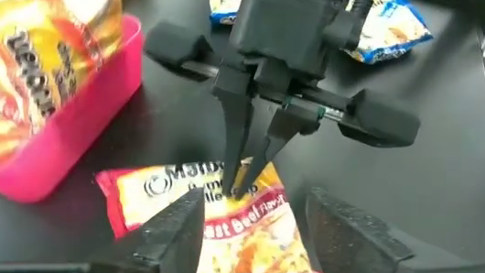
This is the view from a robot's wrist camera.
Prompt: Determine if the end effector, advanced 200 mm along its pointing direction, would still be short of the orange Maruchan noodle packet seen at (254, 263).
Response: No.

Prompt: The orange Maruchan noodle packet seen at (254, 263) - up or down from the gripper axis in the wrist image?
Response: Down.

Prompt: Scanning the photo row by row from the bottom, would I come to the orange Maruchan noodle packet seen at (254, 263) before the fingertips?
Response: Yes.

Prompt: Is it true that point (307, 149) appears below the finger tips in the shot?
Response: No.

